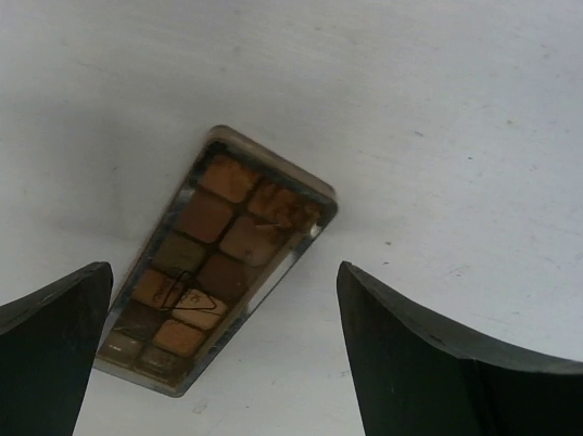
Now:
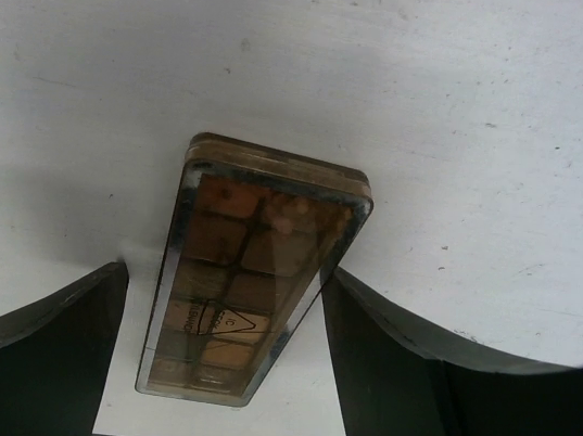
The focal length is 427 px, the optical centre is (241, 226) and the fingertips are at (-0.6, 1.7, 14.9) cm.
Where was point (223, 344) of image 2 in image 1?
[179, 325]
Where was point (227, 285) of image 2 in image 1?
[201, 264]
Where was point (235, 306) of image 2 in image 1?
[202, 285]
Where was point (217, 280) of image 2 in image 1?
[194, 257]
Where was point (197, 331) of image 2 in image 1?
[162, 304]
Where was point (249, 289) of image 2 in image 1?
[218, 270]
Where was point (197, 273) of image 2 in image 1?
[178, 247]
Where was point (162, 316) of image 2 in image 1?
[135, 284]
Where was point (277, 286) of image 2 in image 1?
[242, 273]
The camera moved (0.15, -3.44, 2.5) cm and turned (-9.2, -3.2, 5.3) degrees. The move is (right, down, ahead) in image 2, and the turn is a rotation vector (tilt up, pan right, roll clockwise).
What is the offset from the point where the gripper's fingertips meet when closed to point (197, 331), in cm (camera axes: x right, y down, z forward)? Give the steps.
Match in image 1: (162, 304)
Lens distortion: small
Without the rotation = (162, 304) rotated by (9.2, 3.2, -5.3) degrees = (192, 240)
Disparity in y = 240 − 331 = -91 px
Pixels from centre = 240 − 226 = 14 px
Depth = (focal length × move down − pixels from centre × move ahead) ÷ disparity = (427 × (-3.44) − 14 × 2.5) ÷ (-91) = (-1468.88 − 35) ÷ (-91) = -1503.88 ÷ (-91) = 16.5 cm
Right of the camera = (x − centre x) × depth ÷ focal length = (197 − 241) × 16.5 ÷ 427 = -1.7 cm
Down from the camera = (y − centre y) × depth ÷ focal length = (331 − 226) × 16.5 ÷ 427 = 4.1 cm
Offset = (right, down, depth) − fingertips = (-1.7, 4.1, 16.5) − (-0.6, 1.7, 14.9) = (-1.1, 2.4, 1.6) cm
Would closing now pinch that exact spot? no
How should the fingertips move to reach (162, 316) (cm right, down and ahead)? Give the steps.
Match in image 1: (135, 284)
Lens distortion: small
Without the rotation = (135, 284) rotated by (9.2, 3.2, -5.3) degrees = (163, 223)
Disparity in y = 223 − 316 = -93 px
Pixels from centre = 223 − 226 = -3 px
Depth = (focal length × move down − pixels from centre × move ahead) ÷ disparity = (427 × (-3.44) − (-3) × 2.5) ÷ (-93) = (-1468.88 − (-7.5)) ÷ (-93) = -1461.38 ÷ (-93) = 15.7 cm
Right of the camera = (x − centre x) × depth ÷ focal length = (162 − 241) × 15.7 ÷ 427 = -2.9 cm
Down from the camera = (y − centre y) × depth ÷ focal length = (316 − 226) × 15.7 ÷ 427 = 3.3 cm
Offset = (right, down, depth) − fingertips = (-2.9, 3.3, 15.7) − (-0.6, 1.7, 14.9) = (-2.3, 1.6, 0.8) cm
Would closing now pinch that exact spot? maybe
